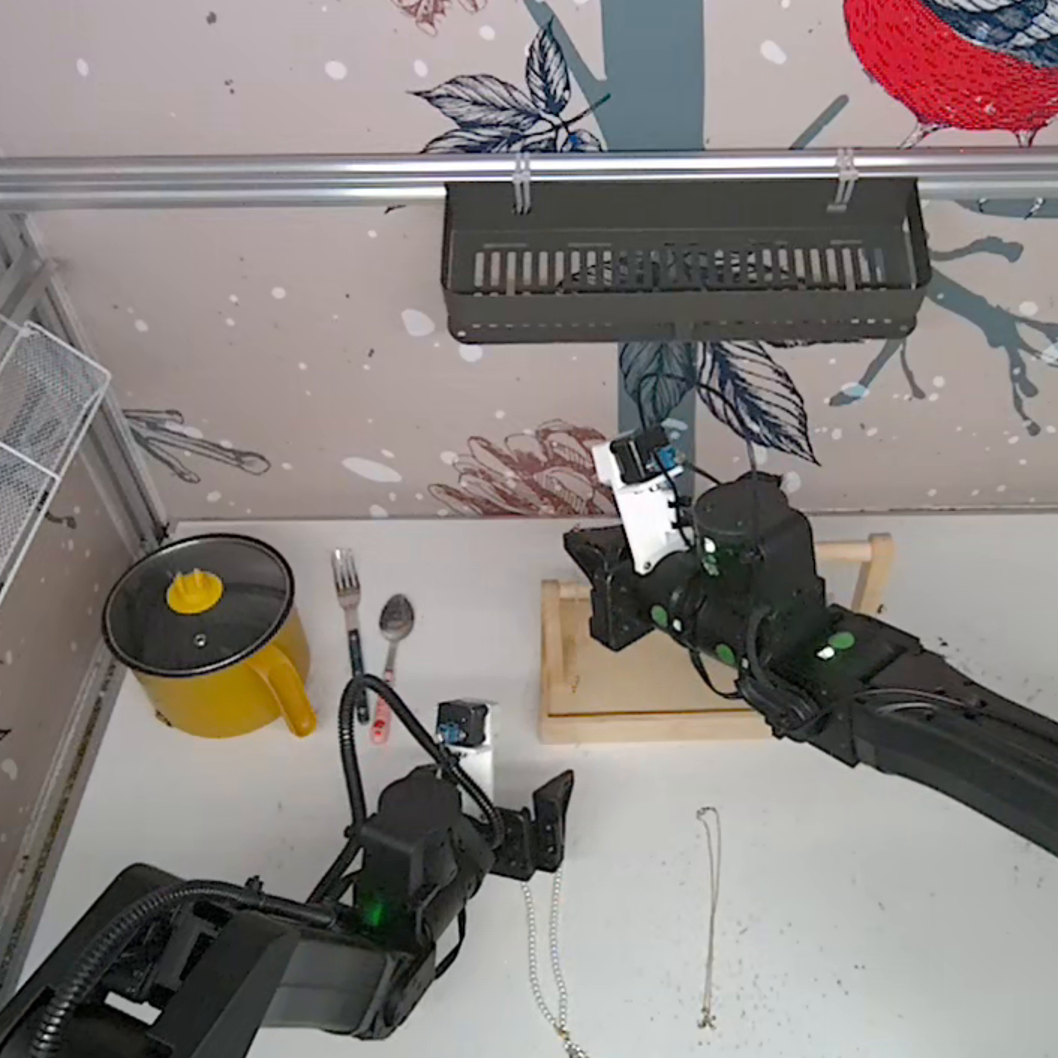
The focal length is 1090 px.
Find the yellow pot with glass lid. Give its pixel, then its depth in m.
(216, 633), 0.976 m
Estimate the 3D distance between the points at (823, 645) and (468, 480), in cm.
68.2
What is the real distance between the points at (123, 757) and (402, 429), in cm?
43.9
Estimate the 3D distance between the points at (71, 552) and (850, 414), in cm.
83.6
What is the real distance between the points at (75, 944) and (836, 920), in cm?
62.0
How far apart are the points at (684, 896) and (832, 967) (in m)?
0.136
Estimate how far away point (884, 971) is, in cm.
90.4
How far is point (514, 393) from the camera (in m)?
1.148
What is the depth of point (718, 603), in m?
0.670
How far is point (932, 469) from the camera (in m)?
1.223
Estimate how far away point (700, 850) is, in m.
0.977
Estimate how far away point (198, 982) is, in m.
0.488
